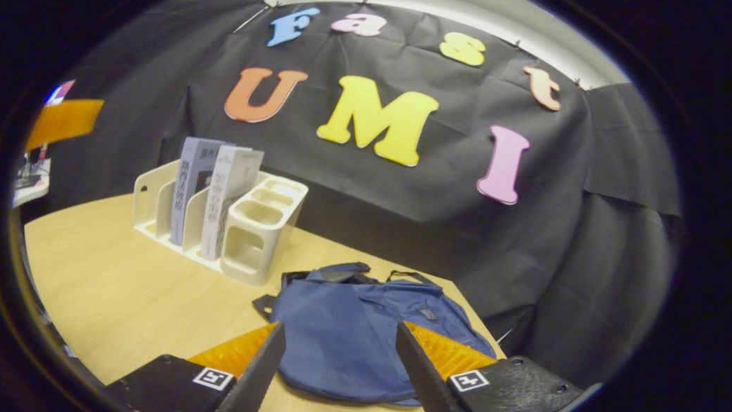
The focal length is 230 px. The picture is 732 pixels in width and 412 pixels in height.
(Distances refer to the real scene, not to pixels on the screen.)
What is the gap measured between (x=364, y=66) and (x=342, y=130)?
1.105 ft

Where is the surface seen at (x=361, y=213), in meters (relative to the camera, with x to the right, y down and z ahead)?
(-0.013, 0.025, 0.755)

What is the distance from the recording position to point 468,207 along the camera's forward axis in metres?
0.716

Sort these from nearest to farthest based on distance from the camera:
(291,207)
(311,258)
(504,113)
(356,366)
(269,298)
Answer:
1. (356,366)
2. (269,298)
3. (291,207)
4. (311,258)
5. (504,113)

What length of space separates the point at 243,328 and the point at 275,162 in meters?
0.652

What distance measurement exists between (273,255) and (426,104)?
2.391ft

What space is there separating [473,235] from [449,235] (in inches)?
3.49

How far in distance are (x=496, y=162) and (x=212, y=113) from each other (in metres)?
1.076

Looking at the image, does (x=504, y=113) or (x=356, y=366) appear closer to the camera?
(x=356, y=366)

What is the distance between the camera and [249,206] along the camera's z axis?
394mm

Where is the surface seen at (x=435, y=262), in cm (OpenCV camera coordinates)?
(24.7, 21.3, 76.0)

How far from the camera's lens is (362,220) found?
0.758 m

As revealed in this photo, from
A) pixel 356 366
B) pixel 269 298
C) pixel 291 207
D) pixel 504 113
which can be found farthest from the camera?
pixel 504 113

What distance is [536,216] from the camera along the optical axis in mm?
676

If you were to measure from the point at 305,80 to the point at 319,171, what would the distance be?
435 mm

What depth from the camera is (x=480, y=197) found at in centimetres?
70.7

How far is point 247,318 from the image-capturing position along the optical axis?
27.9 centimetres

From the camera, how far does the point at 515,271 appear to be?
70.0 centimetres

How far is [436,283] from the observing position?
2.305 ft

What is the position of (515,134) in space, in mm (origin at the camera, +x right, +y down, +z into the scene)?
(548, -321, 681)

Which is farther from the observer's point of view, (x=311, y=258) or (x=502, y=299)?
(x=502, y=299)

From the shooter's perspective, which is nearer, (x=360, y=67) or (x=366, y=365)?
(x=366, y=365)

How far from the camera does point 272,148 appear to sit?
765mm
